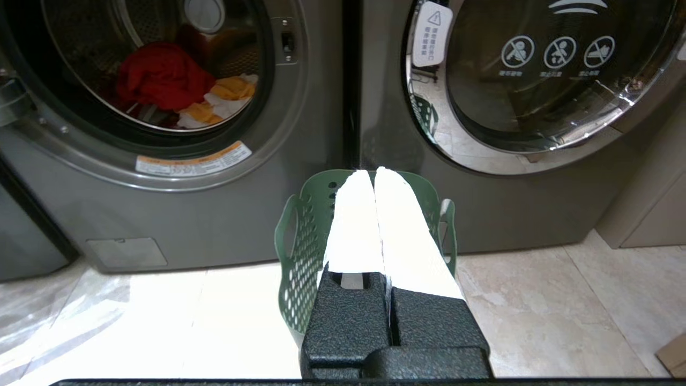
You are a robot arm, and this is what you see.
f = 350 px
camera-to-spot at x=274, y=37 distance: 61 cm.
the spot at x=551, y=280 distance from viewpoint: 90 cm.
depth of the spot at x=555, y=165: 74 cm.
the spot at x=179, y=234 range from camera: 82 cm.
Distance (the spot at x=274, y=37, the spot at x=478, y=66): 36 cm.
